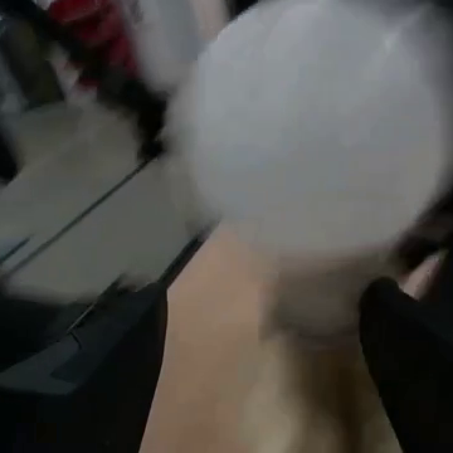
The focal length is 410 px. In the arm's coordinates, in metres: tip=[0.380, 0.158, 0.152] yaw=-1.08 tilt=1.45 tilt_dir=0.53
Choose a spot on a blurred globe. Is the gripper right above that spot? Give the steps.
Blurred globe: at (331, 126)
Where the gripper would land: (260, 297)
Error right in the picture ≈ 0.025 m
Error up in the picture ≈ -0.003 m
Picture right, in the arm's axes = (cos(yaw), sin(yaw)) = (cos(-1.08), sin(-1.08)) = (0.471, -0.882)
Picture up, in the arm's axes = (-sin(yaw), cos(yaw)) = (0.882, 0.471)
Move = error right × picture right + error up × picture up = 0.025 × (0.471, -0.882) + (-0.003) × (0.882, 0.471) = (0.009, -0.023) m
Goal = tip + move = (0.380, 0.158) + (0.009, -0.023) = (0.389, 0.135) m
Distance to move = √(0.009² + (-0.023)²) = 0.025 m
Lined up (within 0.02 m)? 0.025 ≥ 0.02, so no
